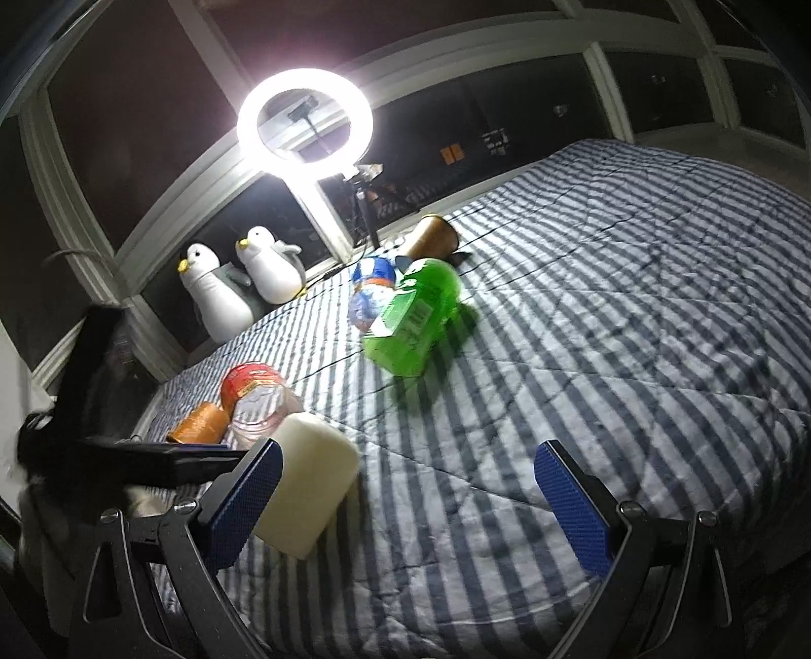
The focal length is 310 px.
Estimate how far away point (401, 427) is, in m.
0.26
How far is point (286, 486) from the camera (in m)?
0.18
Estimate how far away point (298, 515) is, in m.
0.18
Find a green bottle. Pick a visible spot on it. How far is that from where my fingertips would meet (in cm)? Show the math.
Where the fingertips would meet: at (409, 437), depth ~ 12.9 cm
Green bottle: at (398, 341), depth ~ 27.1 cm
Forward = object depth - fingertip depth = 27.1 - 12.9 = 14.2 cm
Right of the fingertips ~ -0.8 cm
Down from the fingertips ~ -4.4 cm
Total distance = sqrt(forward**2 + right**2 + down**2) = sqrt(14.2**2 + (-0.8)**2 + (-4.4)**2) = 14.9 cm
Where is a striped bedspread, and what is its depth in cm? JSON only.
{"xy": [634, 323], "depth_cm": 21.0}
